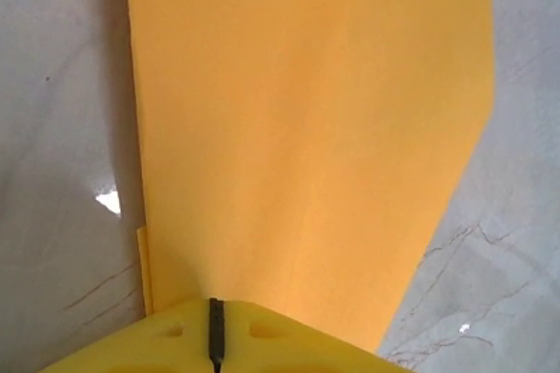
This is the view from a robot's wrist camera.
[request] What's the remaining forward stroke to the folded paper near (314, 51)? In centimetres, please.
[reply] 2.6 cm.
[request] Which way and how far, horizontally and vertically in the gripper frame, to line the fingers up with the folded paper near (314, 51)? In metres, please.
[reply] Right: 0.017 m / up: 0.040 m.
